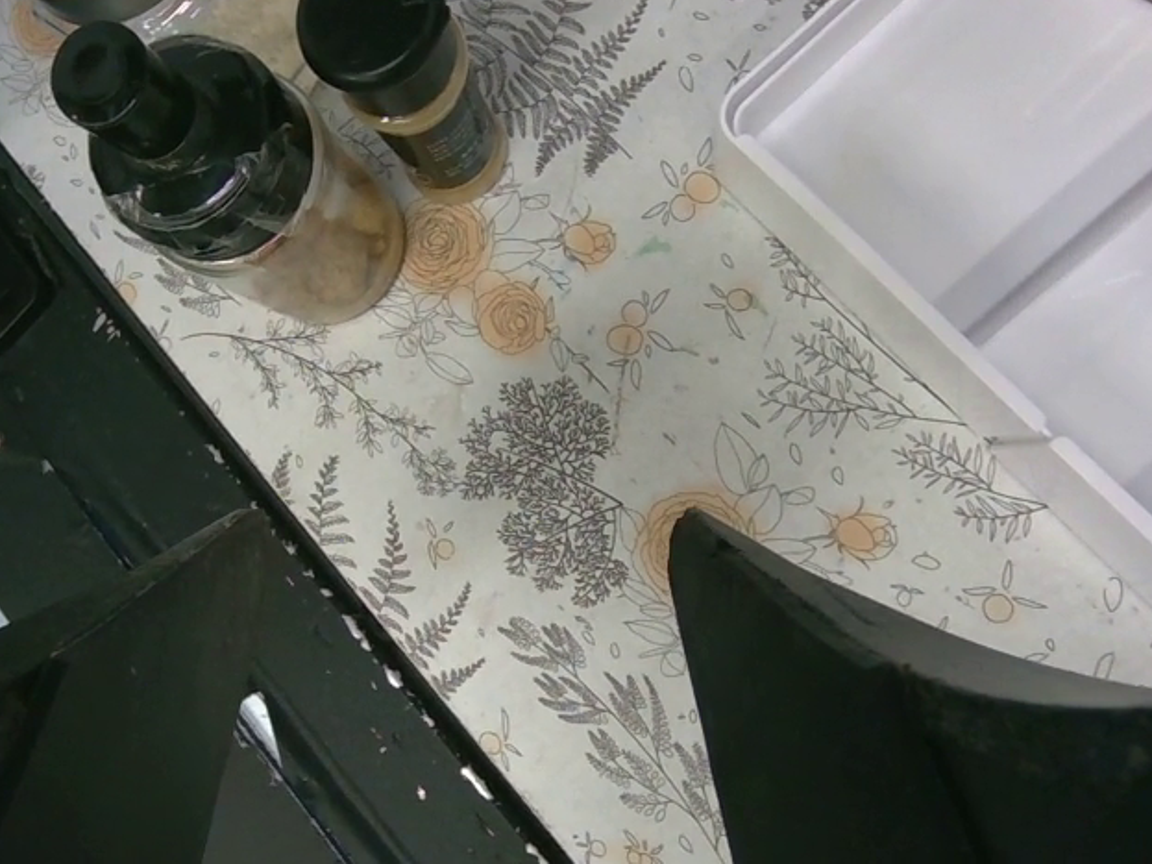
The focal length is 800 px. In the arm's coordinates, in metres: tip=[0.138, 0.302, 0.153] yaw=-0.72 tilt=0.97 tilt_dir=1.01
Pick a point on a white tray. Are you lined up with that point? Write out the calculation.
White tray: pixel (977, 119)
Going straight down, the gripper lands at: (563, 508)
Offset right in the picture ≈ 0.142 m
Offset up in the picture ≈ 0.130 m
Picture right, in the arm's axes = (cos(yaw), sin(yaw)) = (cos(-0.72), sin(-0.72)) = (0.752, -0.659)
Picture up, in the arm's axes = (-sin(yaw), cos(yaw)) = (0.659, 0.752)
Move = offset right · picture right + offset up · picture up = 0.142 · (0.752, -0.659) + 0.130 · (0.659, 0.752) = (0.192, 0.004) m
Target = tip + move = (0.138, 0.302) + (0.192, 0.004) = (0.330, 0.306) m
Length of the move = √(0.192² + 0.004²) = 0.192 m
Lined up (within 0.02 m)? 0.192 ≥ 0.02, so no
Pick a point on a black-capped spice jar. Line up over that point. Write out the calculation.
Black-capped spice jar: pixel (383, 41)
Going straight down, the gripper lands at: (563, 508)
Offset right in the picture ≈ -0.031 m
Offset up in the picture ≈ 0.122 m
Picture right, in the arm's axes = (cos(yaw), sin(yaw)) = (cos(-0.72), sin(-0.72)) = (0.752, -0.659)
Picture up, in the arm's axes = (-sin(yaw), cos(yaw)) = (0.659, 0.752)
Move = offset right · picture right + offset up · picture up = -0.031 · (0.752, -0.659) + 0.122 · (0.659, 0.752) = (0.057, 0.112) m
Target = tip + move = (0.138, 0.302) + (0.057, 0.112) = (0.195, 0.414) m
Length of the move = √(0.057² + 0.112²) = 0.126 m
Lined up before moving (within 0.02 m)? 0.126 ≥ 0.02, so no
